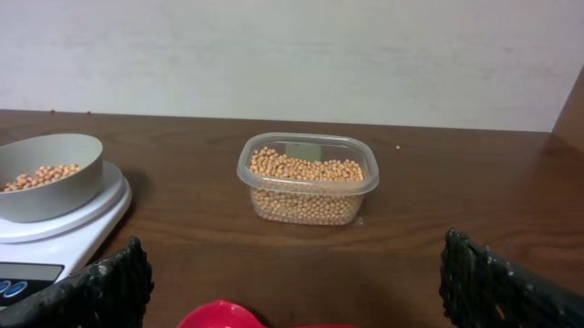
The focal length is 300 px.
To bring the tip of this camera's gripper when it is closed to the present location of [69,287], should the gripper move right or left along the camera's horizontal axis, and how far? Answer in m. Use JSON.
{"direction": "left", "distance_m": 0.051}

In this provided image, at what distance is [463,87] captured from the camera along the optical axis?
0.58 m

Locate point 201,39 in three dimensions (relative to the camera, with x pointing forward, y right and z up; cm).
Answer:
(54.7, -16.3, 22.8)

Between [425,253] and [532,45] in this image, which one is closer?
[425,253]

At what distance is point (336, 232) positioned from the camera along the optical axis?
344 millimetres

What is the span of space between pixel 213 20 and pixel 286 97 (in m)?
0.19

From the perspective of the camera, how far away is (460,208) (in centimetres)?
38.7

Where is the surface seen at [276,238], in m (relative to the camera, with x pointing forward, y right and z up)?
(0.335, -0.015, -0.086)

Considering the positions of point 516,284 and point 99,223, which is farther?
point 99,223

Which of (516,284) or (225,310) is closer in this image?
(516,284)

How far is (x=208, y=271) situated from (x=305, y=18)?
0.45 metres

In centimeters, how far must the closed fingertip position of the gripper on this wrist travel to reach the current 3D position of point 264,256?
22.8

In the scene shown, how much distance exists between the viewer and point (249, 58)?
0.56 meters

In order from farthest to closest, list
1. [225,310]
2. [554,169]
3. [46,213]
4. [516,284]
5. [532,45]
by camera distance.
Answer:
1. [532,45]
2. [554,169]
3. [46,213]
4. [225,310]
5. [516,284]

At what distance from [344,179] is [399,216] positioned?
0.291ft

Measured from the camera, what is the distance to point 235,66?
1.873ft

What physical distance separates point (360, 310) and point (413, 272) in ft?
0.24

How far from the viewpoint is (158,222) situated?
351 millimetres

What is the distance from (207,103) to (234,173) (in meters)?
0.23

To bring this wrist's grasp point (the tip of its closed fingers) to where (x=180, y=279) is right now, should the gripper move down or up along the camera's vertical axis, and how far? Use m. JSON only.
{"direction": "down", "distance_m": 0.079}

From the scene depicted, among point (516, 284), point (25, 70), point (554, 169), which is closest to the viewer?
point (516, 284)

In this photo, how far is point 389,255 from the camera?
0.32 metres

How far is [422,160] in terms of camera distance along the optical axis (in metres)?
0.49

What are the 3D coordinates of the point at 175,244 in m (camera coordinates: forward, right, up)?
(0.324, -0.124, -0.090)

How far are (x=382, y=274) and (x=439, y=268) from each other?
6.2 cm

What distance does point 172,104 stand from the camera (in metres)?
0.61

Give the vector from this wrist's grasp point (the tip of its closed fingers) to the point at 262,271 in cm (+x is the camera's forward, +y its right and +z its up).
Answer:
(20.1, -2.7, -7.4)
